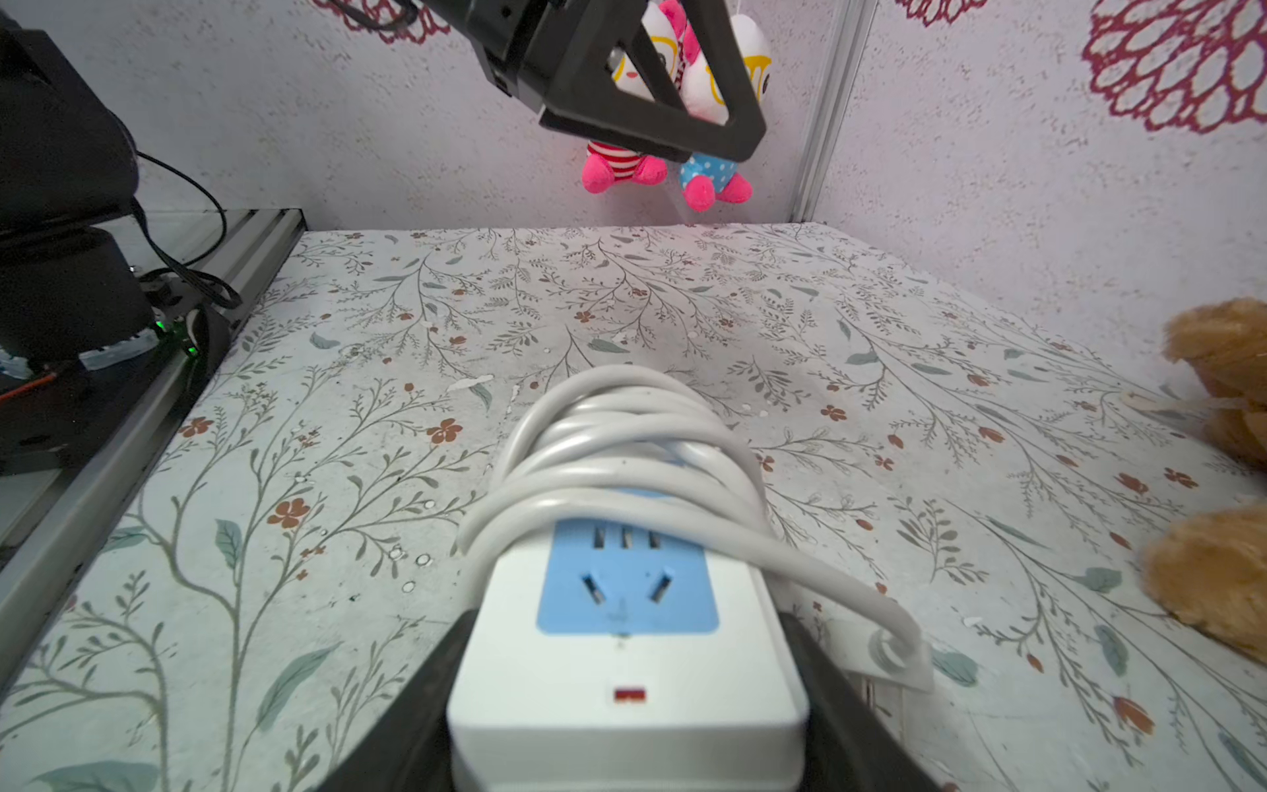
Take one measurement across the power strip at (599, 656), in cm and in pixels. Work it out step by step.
Physical size ~ 5.2 cm
Edge pixels: (463, 656), (790, 656)
Size in the image = 790 - 463 = 327 px
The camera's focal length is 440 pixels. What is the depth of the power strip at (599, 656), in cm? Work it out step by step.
Distance from the camera = focal length * physical size / size in the image = 440 * 5.2 / 327 = 7.0 cm
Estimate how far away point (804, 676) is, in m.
0.078
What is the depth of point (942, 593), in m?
0.202
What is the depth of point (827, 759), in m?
0.067
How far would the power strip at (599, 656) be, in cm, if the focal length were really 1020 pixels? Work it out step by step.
Distance from the camera = focal length * physical size / size in the image = 1020 * 5.2 / 327 = 16.2 cm
